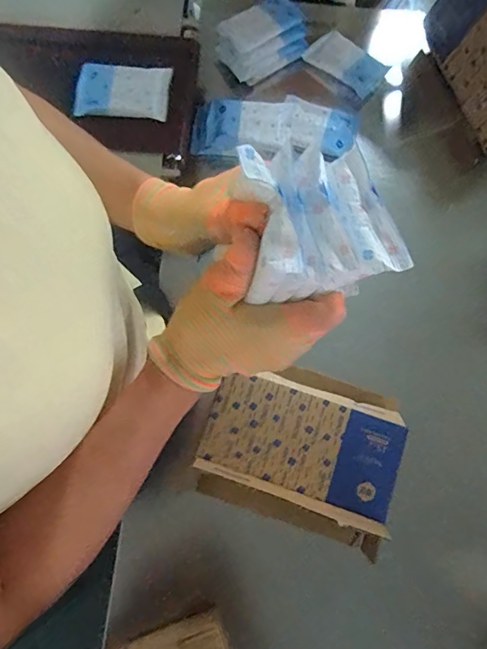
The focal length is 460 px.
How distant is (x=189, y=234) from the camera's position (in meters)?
0.310

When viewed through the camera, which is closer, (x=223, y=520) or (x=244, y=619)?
(x=244, y=619)

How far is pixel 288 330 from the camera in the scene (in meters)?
0.280

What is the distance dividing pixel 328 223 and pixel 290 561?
76.1cm

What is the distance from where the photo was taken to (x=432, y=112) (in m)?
0.839

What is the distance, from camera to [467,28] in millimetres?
682

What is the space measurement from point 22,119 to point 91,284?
95 millimetres

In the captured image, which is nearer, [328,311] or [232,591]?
[328,311]

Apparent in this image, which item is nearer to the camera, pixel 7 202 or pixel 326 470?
pixel 7 202

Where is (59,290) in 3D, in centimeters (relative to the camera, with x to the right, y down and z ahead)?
(-9.4, -1.7, 23.6)

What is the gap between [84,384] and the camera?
23.7cm

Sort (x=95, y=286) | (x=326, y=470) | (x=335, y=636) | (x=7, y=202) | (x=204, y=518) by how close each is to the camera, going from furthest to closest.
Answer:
(x=204, y=518)
(x=335, y=636)
(x=326, y=470)
(x=95, y=286)
(x=7, y=202)

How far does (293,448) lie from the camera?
569 millimetres

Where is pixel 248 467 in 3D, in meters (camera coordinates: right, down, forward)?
(0.006, 0.172, 0.555)

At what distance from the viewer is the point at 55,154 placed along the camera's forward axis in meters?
0.262

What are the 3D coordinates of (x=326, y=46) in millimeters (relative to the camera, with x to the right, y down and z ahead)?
(140, -468, 777)

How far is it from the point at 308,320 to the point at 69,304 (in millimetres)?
136

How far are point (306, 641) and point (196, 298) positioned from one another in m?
0.743

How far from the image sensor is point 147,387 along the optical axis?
0.324 m

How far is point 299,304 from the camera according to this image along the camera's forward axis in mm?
281

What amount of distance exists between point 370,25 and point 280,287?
785 millimetres

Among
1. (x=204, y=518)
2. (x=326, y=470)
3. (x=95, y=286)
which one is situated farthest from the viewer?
(x=204, y=518)

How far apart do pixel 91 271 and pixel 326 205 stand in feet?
0.451
